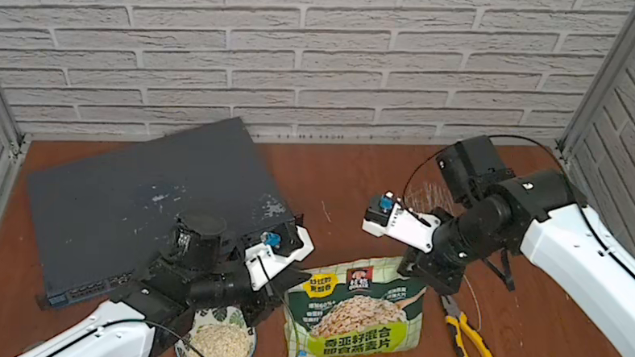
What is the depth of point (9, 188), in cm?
118.1
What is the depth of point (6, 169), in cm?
124.0
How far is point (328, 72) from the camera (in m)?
1.139
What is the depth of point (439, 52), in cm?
110.4
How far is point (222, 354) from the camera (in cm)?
88.2
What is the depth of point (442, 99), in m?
1.199
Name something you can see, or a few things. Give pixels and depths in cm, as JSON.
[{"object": "yellow black pliers", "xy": [458, 323], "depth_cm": 95.4}]
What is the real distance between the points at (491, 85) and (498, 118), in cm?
9.2
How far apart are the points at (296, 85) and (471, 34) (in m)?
0.339
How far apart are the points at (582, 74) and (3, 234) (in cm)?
115.0
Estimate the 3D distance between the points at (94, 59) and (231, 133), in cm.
30.7
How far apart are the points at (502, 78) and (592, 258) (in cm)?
71.9
